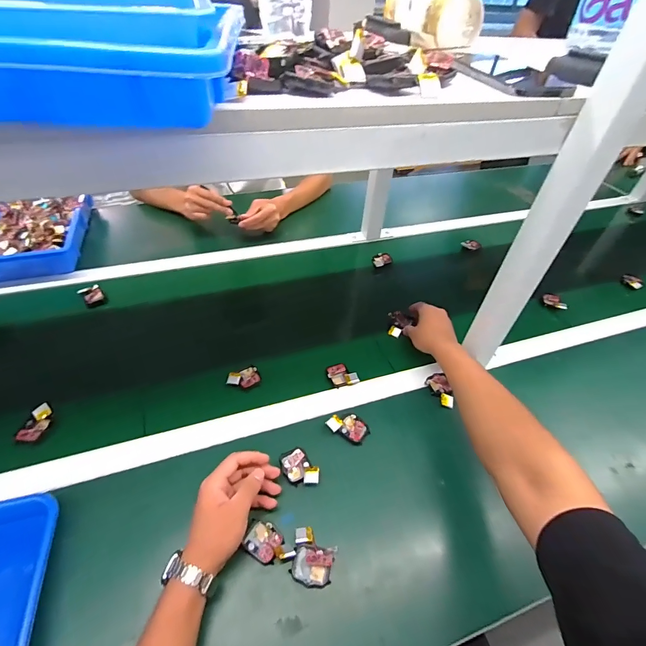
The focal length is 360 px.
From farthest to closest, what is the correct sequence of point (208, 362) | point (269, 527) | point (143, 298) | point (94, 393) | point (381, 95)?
point (208, 362)
point (143, 298)
point (94, 393)
point (269, 527)
point (381, 95)

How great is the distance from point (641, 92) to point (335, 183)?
810 millimetres

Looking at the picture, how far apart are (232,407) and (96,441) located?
19.9cm

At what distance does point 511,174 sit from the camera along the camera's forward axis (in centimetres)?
117.2

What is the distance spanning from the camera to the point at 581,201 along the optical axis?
40.9cm

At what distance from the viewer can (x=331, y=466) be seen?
19.33 inches

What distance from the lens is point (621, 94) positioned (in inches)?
13.02

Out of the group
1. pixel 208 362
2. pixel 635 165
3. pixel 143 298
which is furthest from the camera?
pixel 635 165

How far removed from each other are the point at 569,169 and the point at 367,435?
41.2cm

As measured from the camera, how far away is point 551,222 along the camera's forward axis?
42.9 cm

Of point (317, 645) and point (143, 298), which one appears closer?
point (317, 645)

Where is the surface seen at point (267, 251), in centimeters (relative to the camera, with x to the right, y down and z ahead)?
(-14.3, -18.4, 91.6)

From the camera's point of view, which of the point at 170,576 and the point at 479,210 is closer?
the point at 170,576

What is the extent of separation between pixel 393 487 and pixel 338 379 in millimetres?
190

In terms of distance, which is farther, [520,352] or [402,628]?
[520,352]

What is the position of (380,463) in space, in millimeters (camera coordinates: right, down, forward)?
(80, 196, 497)

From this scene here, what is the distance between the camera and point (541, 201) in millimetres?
427

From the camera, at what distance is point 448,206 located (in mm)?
1425

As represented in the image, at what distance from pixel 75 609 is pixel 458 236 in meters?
1.067

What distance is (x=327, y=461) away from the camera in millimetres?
495

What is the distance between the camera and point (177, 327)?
786 millimetres

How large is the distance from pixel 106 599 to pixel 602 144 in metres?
0.719

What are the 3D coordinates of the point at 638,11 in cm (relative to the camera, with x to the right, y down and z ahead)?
(27.2, -27.0, 30.8)
